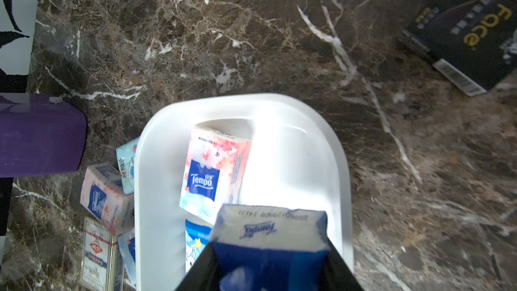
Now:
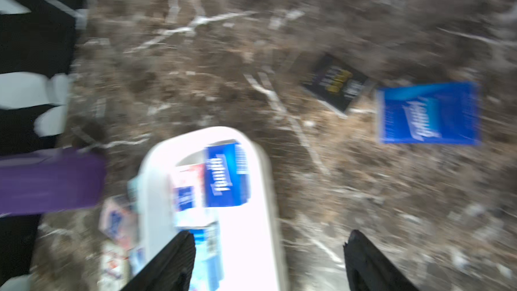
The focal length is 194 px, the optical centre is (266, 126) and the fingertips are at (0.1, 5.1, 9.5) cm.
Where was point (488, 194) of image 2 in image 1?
out of view
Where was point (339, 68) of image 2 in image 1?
[497, 3]
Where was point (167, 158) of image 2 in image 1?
[175, 128]
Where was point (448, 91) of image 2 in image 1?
out of view
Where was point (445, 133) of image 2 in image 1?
out of view
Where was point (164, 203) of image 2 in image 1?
[169, 187]
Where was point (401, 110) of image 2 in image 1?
out of view
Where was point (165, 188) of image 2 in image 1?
[172, 168]
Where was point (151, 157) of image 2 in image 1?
[154, 124]
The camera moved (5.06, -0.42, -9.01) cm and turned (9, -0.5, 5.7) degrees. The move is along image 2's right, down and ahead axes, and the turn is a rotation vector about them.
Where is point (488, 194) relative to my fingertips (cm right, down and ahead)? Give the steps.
In image 1: out of view, so can't triangulate
Depth by eye ≈ 17.9 cm
Right of the camera ≈ 20.5 cm
Down from the camera ≈ 5.8 cm
From the fingertips = (right, down, depth) - fingertips = (20.5, 5.8, 17.9) - (0.1, 5.1, 9.5) = (20.4, 0.7, 8.4) cm
Would the fingertips close on that exact spot? no
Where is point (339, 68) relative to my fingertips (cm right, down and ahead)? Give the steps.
In image 1: (497, 3)
Lens distortion: small
With the camera's turn undone = (497, 3) rotated by (-9, 0.5, -5.7) degrees = (469, 21)
Shift in x = 469 - 339 = 130 px
Pixels from centre = 469 - 266 = 203 px
Depth = (focal length × move right - pixels from centre × move ahead) / shift = (194 × 5.06 - 203 × (-9.01)) / 130 = (981.64 - (-1829.03)) / 130 = 2810.67 / 130 = 21.6 cm
Right of the camera ≈ 8.1 cm
Down from the camera ≈ -6.0 cm
From the fingertips = (right, down, depth) - fingertips = (8.1, -6.0, 21.6) - (0.1, 5.1, 9.5) = (8.0, -11.1, 12.1) cm
Would the fingertips close on that exact spot? no
